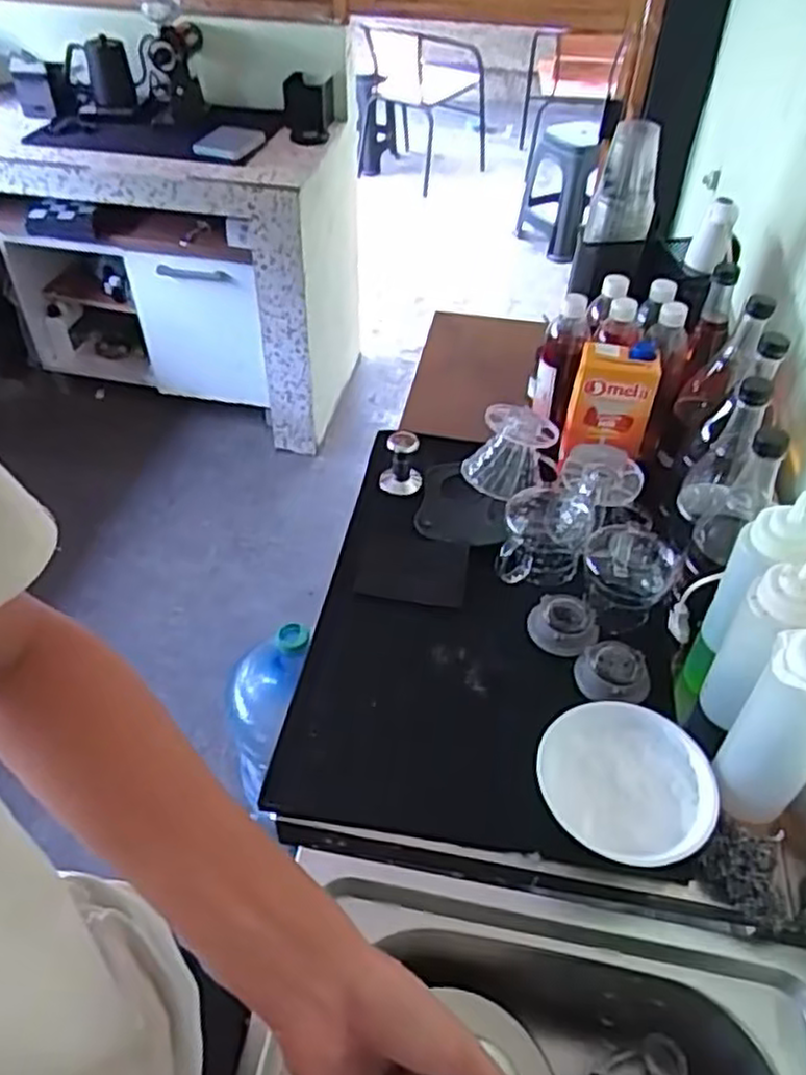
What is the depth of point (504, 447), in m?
0.996
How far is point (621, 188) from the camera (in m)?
1.081
